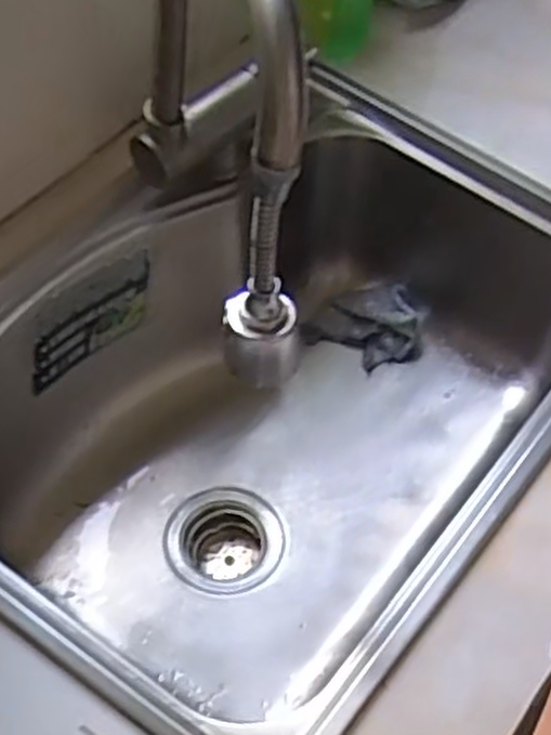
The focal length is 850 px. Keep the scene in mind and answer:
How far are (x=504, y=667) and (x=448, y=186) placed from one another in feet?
1.56

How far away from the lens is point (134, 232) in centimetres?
76.7

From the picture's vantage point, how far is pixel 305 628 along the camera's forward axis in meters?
0.75

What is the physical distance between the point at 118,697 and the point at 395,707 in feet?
0.57

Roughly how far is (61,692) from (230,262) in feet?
1.48

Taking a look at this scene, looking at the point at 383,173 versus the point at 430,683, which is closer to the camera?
the point at 430,683

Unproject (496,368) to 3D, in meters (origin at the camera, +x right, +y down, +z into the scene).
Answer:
(0.229, 0.005, 0.889)

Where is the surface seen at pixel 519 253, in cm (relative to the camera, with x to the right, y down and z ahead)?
(23.0, -10.1, 83.2)

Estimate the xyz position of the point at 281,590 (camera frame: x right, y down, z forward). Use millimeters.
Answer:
(6, 209, 774)

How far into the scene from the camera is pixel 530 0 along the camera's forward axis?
99.6cm

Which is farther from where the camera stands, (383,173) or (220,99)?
(383,173)

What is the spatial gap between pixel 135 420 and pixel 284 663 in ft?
0.91

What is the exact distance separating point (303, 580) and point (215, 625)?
9.3 centimetres

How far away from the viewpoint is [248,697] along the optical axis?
2.308ft

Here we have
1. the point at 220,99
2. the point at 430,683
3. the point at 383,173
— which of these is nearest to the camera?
the point at 430,683

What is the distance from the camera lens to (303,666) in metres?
0.72

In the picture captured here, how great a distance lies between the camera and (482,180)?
2.698 ft

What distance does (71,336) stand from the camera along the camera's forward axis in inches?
30.38

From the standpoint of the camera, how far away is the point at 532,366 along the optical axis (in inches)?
33.34

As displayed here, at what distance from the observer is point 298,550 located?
31.55 inches

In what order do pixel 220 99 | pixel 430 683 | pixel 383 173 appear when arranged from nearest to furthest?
pixel 430 683, pixel 220 99, pixel 383 173

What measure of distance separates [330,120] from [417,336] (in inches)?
8.69
